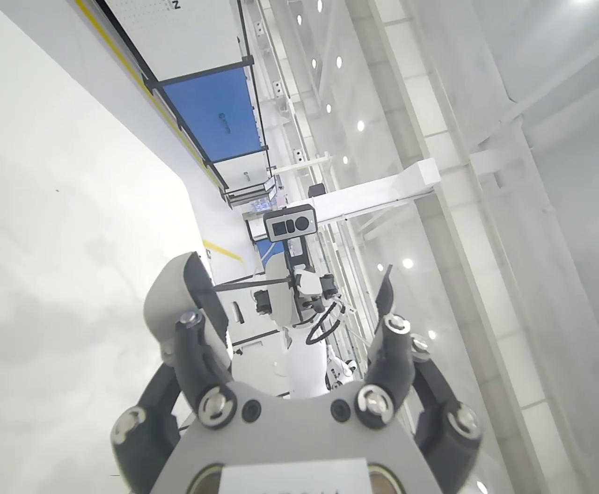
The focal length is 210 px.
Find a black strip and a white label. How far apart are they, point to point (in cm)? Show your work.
Black strip: at (248, 61), depth ≈ 170.4 cm
White label: at (331, 475), depth ≈ 4.6 cm
Difference in the image plane ≈ 164.9 cm
Depth difference = 170.4 − 4.6 = 165.8 cm
Total distance = √(difference in the image plane² + depth difference²) = √(164.9² + 165.8²) = 233.8 cm
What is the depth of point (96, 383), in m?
0.23
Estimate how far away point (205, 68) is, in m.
1.70
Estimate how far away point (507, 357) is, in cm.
238.3
